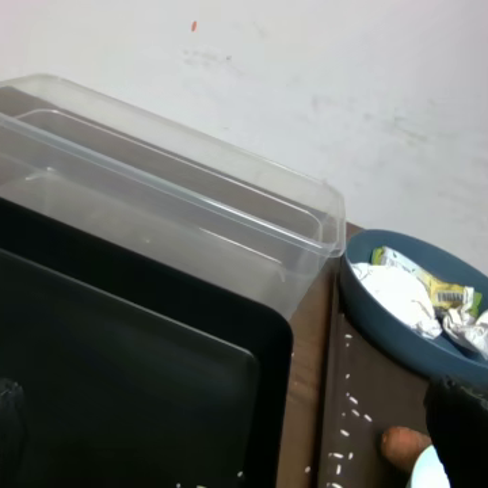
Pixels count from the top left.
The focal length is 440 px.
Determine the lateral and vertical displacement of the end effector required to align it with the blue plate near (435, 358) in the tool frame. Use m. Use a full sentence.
The sideways and vertical offset from the gripper's axis to the blue plate near (435, 358) is 0.177 metres to the right and 0.174 metres down.
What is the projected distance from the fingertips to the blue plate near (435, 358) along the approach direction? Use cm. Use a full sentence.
The forward offset of the blue plate near (435, 358) from the gripper's fingertips along the tool axis is 21.7 centimetres.
